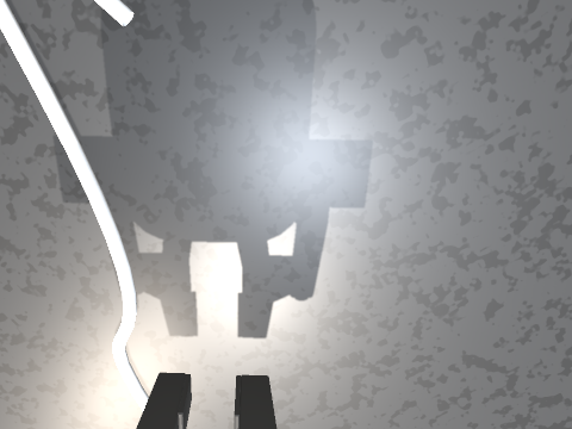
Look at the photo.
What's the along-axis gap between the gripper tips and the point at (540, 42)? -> Looking down the gripper's axis, the fingertips are behind the point at (540, 42) by 1.9 centimetres.
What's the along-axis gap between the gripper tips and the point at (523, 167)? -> Looking down the gripper's axis, the fingertips are behind the point at (523, 167) by 1.9 centimetres.
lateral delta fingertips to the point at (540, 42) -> The lateral offset of the point at (540, 42) from the gripper fingertips is 8.9 centimetres to the right.
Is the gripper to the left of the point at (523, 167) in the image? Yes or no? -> Yes
